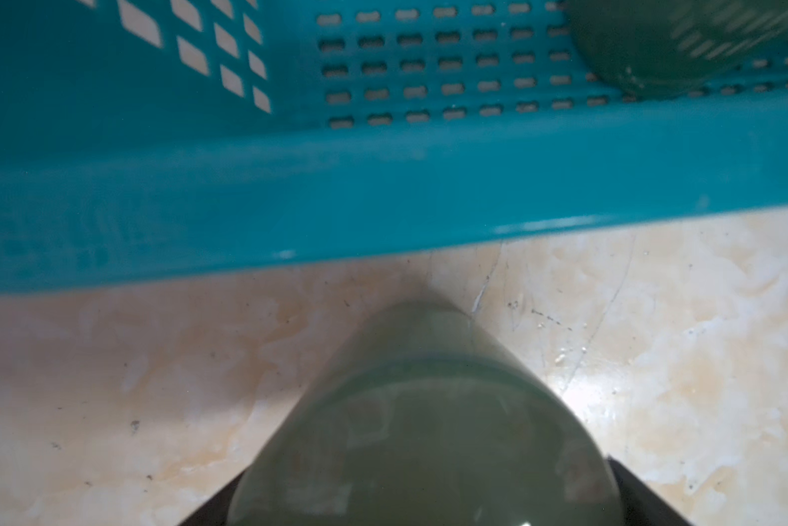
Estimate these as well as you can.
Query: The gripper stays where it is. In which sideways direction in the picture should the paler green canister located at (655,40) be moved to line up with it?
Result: left
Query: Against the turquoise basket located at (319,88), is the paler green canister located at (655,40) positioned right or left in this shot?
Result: right
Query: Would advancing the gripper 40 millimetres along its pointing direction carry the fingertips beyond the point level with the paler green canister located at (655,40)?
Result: No.
